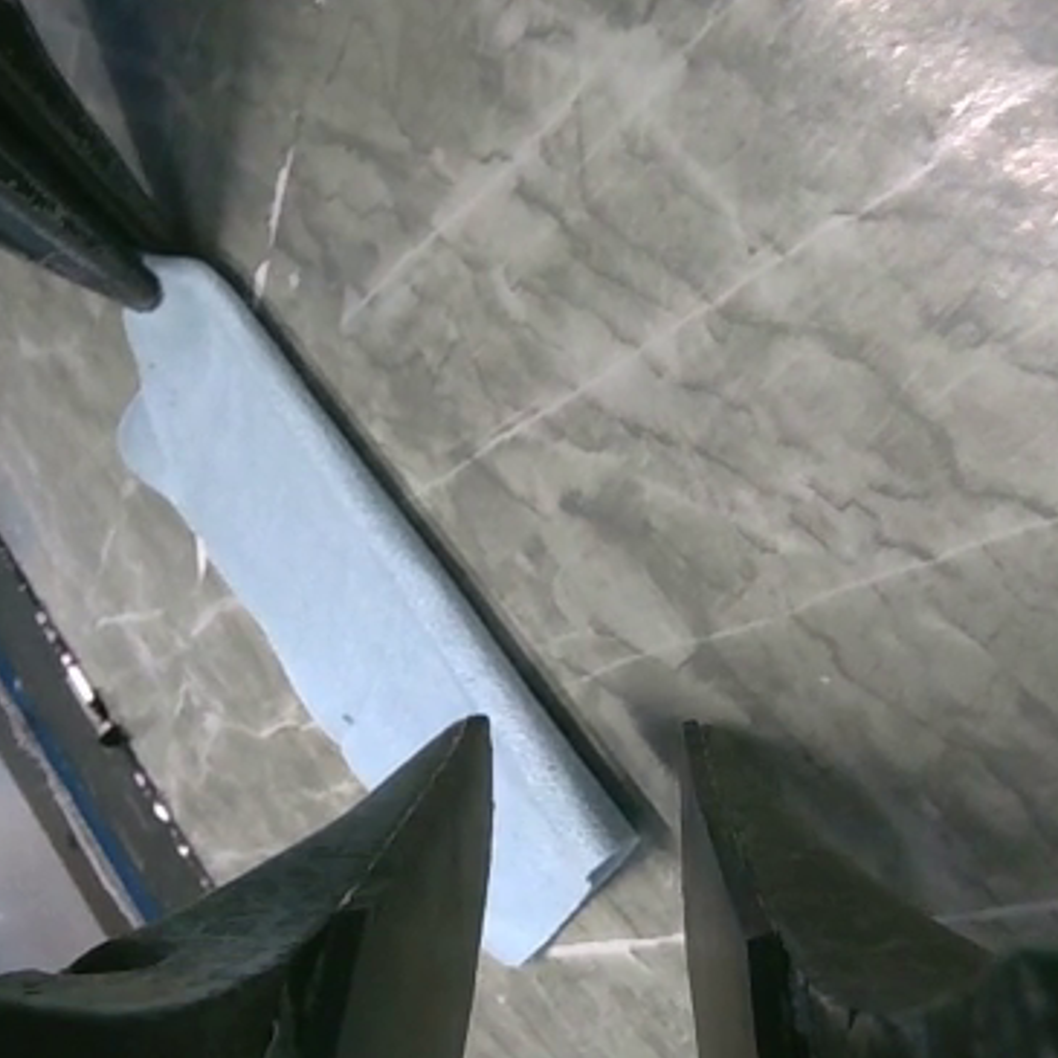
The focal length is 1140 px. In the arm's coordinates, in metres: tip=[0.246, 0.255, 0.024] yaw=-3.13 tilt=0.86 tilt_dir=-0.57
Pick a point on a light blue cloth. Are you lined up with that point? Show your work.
Light blue cloth: at (375, 633)
Where the gripper would land if lowered vertically: (646, 713)
Gap right in the image: about -0.061 m
Gap up in the image: about -0.008 m (as if seen from straight overhead; perspective puts the point's pixel above the landing spot)
Image right, in the arm's axes = (cos(yaw), sin(yaw)) = (cos(-3.13), sin(-3.13)) = (-1.000, -0.012)
Image up, in the arm's axes = (-sin(yaw), cos(yaw)) = (0.012, -1.000)
Move = gap right * image right + gap up * image up = -0.061 * (-1.000, -0.012) + (-0.008) * (0.012, -1.000) = (0.061, 0.009) m
Target = tip + move = (0.246, 0.255) + (0.061, 0.009) = (0.307, 0.264) m
Distance to move = sqrt(0.061^2 + 0.009^2) = 0.062 m
Lined up (within 0.02 m)? 0.062 >= 0.02, so no
